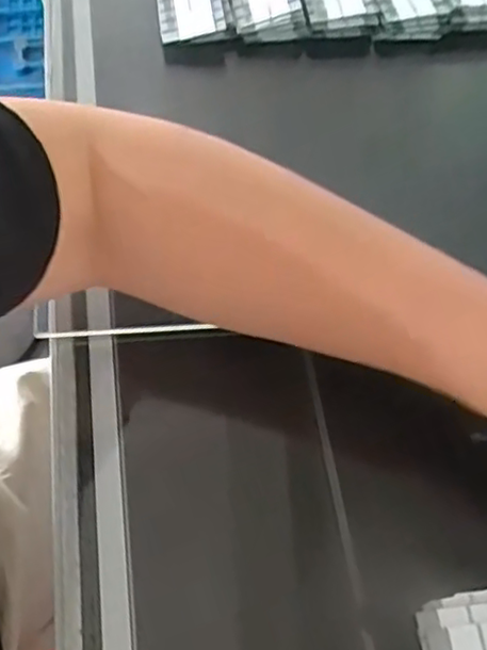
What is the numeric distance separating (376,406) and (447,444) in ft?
0.137

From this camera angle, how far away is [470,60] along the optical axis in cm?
45.0

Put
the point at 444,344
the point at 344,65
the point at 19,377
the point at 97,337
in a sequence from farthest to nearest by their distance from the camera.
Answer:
the point at 19,377, the point at 344,65, the point at 97,337, the point at 444,344

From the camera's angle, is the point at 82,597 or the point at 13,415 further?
the point at 13,415

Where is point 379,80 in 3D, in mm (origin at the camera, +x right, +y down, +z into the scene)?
(88, -157, 459)

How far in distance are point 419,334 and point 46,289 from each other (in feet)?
0.495

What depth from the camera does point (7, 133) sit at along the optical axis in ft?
0.796

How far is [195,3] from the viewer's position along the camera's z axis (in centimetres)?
44.7

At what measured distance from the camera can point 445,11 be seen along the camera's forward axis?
441mm

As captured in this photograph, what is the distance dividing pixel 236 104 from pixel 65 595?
1.064ft

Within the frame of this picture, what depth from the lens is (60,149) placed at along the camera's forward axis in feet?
0.848

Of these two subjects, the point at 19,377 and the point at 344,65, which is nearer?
the point at 344,65

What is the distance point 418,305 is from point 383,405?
12.8 centimetres

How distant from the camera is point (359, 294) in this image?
0.865 feet

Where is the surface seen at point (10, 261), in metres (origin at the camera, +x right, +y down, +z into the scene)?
(-0.078, -0.021, 0.234)

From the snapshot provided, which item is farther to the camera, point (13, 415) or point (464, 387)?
point (13, 415)

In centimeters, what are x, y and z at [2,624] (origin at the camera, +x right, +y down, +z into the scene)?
(-15.3, 19.1, 44.1)

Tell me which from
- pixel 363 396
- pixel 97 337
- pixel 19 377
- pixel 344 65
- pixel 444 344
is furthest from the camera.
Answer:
pixel 19 377

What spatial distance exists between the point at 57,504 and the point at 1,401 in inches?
8.89

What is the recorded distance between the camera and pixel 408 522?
15.52 inches

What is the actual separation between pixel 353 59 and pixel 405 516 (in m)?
0.284

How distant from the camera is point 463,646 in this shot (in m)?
0.267

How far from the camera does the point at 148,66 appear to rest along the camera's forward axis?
44.0 centimetres
